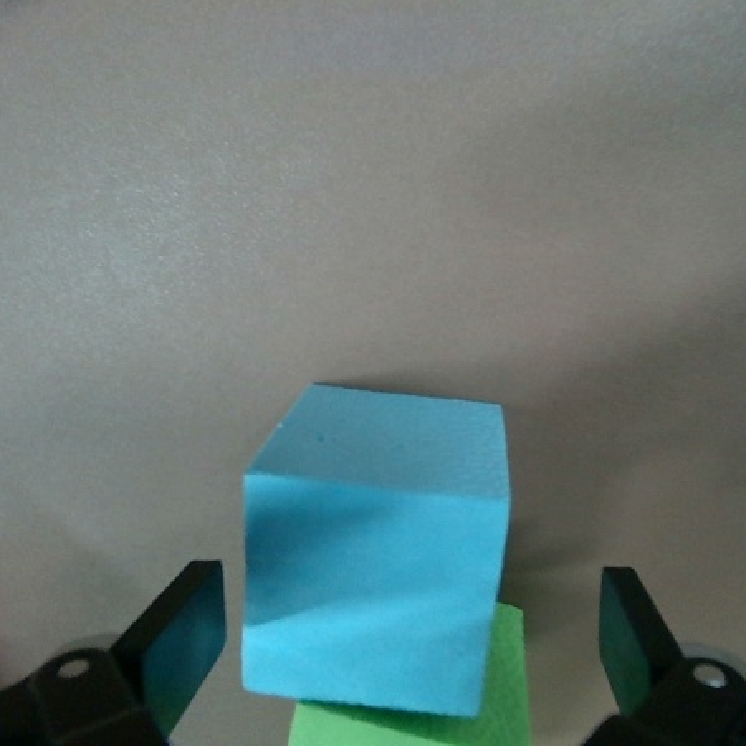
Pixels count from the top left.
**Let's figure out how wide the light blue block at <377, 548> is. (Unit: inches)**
2.3 in

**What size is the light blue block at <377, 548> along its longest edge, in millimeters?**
81 mm

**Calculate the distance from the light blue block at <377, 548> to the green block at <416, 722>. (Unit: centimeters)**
5.3 cm

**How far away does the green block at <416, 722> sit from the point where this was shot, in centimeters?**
15.9 cm

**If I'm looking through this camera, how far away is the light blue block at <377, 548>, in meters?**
0.141 m

